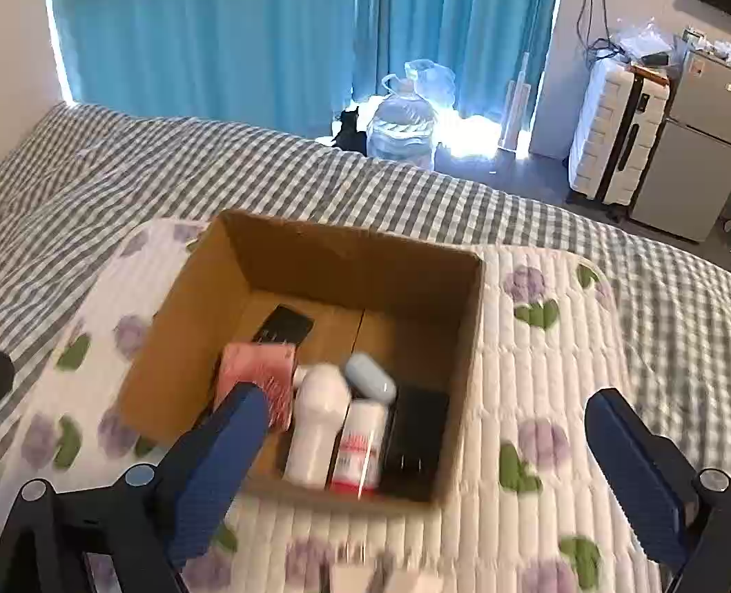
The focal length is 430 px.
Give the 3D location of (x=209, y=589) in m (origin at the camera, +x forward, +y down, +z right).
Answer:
(0.256, 0.226, -0.129)

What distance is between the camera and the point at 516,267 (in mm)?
400

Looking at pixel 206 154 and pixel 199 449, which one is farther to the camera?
pixel 206 154

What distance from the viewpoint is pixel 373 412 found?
303 mm

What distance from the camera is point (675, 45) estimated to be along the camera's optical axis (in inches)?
41.16

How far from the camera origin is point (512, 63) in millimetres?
1666

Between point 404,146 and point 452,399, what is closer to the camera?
point 452,399

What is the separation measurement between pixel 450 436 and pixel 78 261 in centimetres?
41.3

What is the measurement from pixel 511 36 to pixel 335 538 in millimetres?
1991

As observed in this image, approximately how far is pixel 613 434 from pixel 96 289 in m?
0.445

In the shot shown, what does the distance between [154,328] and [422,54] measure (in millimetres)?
1991

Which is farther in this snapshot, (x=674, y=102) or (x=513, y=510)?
(x=674, y=102)

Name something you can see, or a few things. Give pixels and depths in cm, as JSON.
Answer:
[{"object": "floral quilt", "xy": [540, 497], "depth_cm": 27.5}, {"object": "red-labelled bottle", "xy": [360, 445], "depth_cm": 28.8}, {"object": "pale blue case", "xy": [371, 376], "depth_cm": 31.2}, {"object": "cardboard box", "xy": [188, 318], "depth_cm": 30.8}, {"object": "white bottle", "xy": [315, 421], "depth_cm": 30.6}, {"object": "black block", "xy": [419, 438], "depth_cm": 29.2}]

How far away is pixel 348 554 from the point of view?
0.279 m

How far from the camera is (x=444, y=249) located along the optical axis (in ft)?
0.969

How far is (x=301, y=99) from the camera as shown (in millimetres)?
1601

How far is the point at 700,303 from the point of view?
353 mm

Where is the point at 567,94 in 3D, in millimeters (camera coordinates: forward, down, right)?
(1588, -906, 878)
